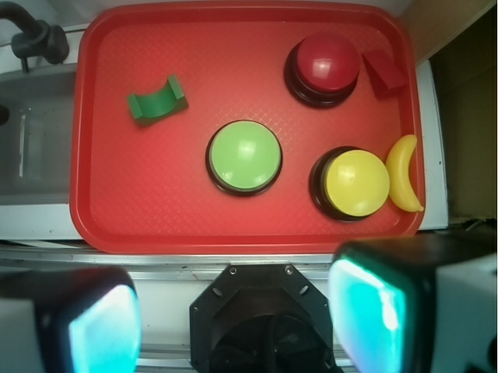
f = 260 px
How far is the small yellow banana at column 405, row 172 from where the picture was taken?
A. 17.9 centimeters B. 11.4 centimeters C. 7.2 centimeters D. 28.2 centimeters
D
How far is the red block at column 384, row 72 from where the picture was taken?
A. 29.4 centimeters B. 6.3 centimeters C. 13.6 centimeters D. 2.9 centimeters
A
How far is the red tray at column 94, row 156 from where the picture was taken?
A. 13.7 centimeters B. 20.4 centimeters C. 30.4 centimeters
C
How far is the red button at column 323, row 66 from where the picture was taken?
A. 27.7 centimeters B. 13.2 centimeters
A
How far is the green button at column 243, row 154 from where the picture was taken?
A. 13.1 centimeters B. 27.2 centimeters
B
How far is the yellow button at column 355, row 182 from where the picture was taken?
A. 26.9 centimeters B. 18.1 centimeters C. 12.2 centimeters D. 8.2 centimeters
A
